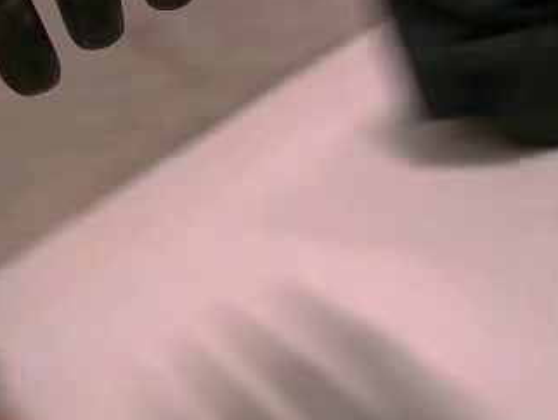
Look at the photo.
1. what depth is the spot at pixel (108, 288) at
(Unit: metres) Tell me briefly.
Measured from the camera, the spot at pixel (108, 288) is 0.424 m away.
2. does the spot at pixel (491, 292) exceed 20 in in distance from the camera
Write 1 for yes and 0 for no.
0
